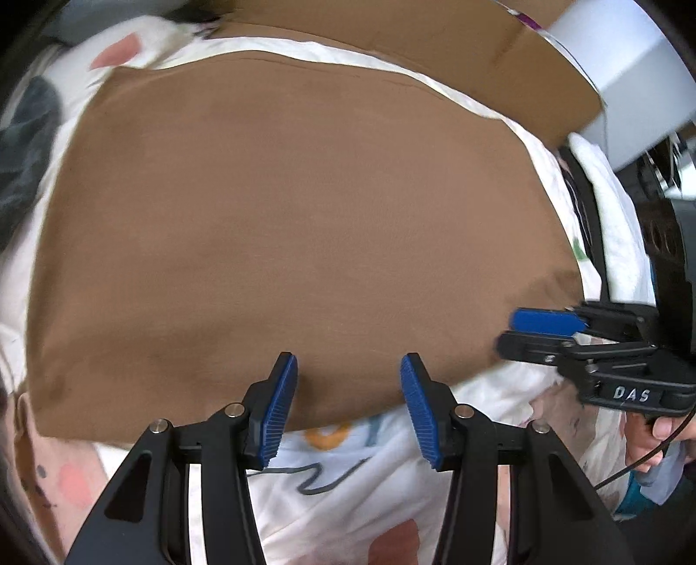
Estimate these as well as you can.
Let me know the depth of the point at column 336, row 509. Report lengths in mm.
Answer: About 126 mm.
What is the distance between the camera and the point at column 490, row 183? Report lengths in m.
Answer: About 0.265 m.
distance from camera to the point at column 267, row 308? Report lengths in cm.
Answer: About 15.9 cm.
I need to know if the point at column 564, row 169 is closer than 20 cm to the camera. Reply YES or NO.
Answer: NO.
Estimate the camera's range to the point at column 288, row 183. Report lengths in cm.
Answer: About 19.1 cm.
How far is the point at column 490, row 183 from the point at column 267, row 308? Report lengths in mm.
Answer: About 274 mm.
